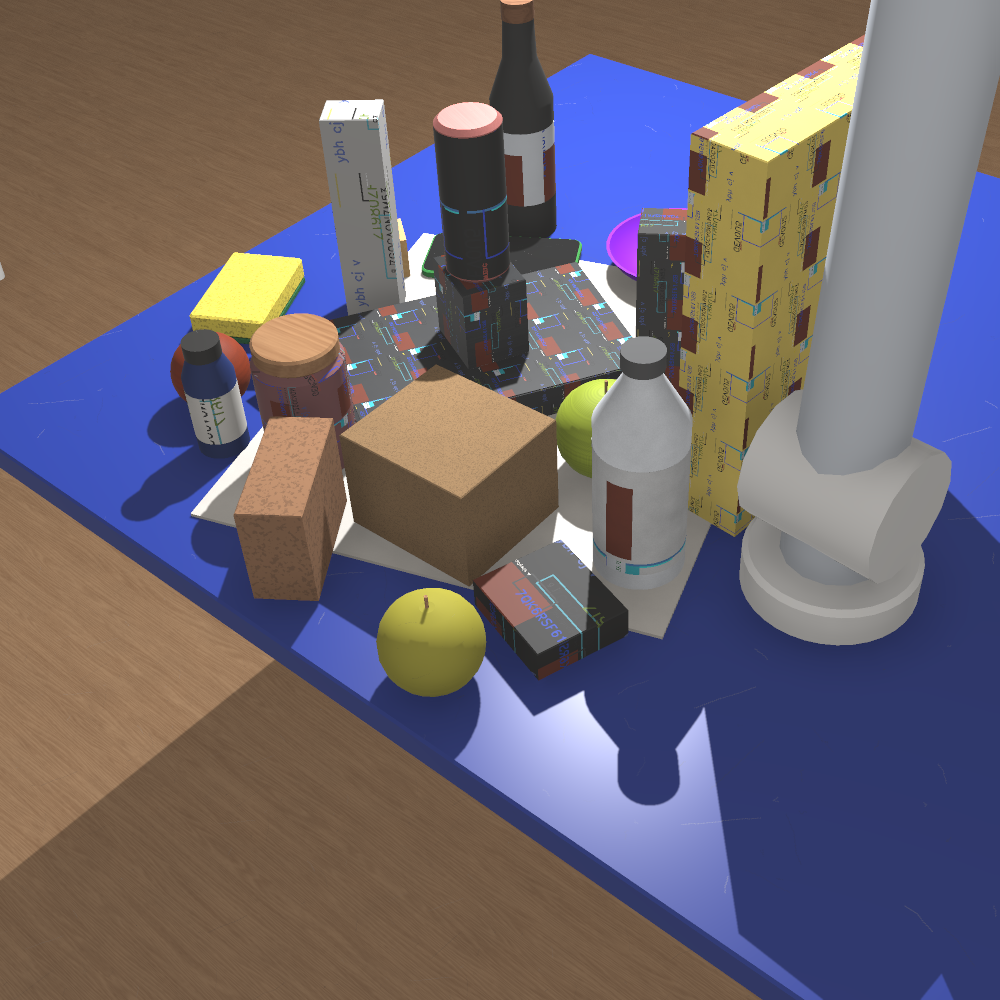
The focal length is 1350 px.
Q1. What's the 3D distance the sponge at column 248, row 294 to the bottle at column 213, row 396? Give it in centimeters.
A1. 20.7

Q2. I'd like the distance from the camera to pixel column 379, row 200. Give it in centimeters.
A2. 116.2

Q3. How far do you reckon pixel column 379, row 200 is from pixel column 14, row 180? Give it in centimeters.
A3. 219.8

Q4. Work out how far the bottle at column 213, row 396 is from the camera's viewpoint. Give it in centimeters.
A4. 106.4

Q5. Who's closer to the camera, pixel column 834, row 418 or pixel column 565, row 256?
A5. pixel column 834, row 418

